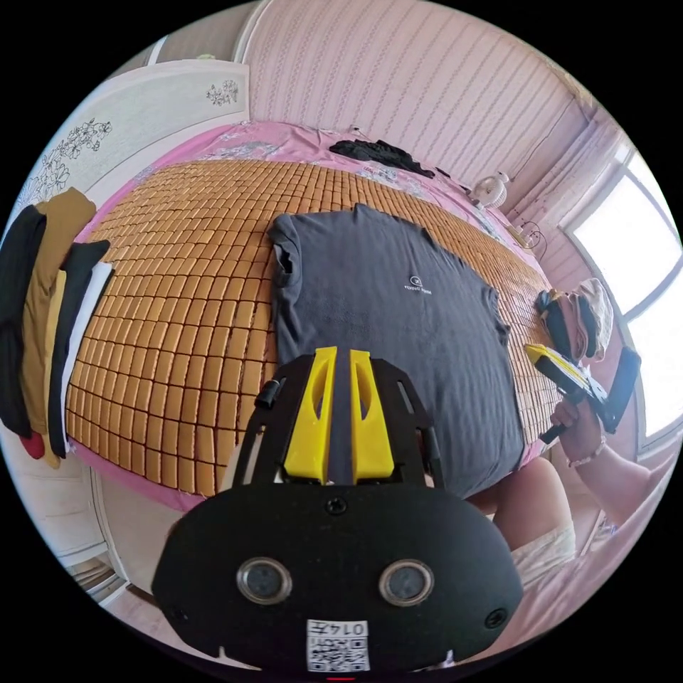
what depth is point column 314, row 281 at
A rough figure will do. 13 inches.
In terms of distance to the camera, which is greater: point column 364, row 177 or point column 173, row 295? Point column 364, row 177.
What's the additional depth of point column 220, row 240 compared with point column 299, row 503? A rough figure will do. 11 inches.
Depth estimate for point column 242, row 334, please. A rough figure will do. 10 inches.
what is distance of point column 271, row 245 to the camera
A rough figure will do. 13 inches.
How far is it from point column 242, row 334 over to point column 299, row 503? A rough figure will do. 10 inches.
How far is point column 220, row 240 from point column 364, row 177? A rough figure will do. 25 inches.
